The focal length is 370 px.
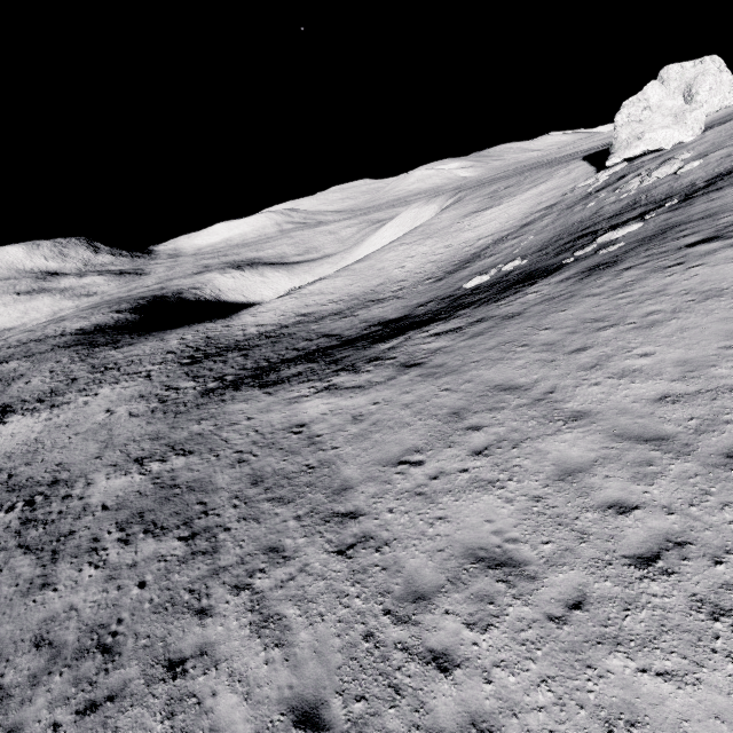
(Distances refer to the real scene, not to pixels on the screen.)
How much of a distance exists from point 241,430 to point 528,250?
24.4m

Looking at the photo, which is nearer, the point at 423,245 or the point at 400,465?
the point at 400,465

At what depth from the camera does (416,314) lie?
86.3ft

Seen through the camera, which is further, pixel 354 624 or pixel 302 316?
pixel 302 316

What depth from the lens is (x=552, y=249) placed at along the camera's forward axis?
2455 centimetres

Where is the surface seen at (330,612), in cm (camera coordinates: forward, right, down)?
(746, -73, 500)

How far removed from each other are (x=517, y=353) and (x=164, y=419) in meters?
21.5

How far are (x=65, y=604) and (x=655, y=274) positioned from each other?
21.9m

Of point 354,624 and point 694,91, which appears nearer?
point 354,624

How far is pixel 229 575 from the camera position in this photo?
373 inches

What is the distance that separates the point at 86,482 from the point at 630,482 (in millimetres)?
22177

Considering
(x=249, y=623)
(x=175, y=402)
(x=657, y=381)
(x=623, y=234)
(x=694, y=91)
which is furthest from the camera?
(x=694, y=91)

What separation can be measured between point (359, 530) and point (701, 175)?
28.7m

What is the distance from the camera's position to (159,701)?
7172 millimetres

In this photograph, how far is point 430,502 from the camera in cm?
889

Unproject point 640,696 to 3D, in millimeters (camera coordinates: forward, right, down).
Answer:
(4684, 3505, 4223)

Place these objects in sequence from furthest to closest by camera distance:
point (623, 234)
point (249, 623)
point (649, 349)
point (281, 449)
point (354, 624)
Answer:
point (623, 234)
point (281, 449)
point (649, 349)
point (249, 623)
point (354, 624)

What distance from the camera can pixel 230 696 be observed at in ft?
22.2

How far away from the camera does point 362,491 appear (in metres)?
10.3

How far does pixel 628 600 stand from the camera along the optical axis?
5.58 meters

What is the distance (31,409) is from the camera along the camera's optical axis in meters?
35.9

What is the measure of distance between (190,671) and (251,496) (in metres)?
5.18

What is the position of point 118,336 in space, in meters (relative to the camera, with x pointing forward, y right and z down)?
(64.88, -43.89, -5.37)
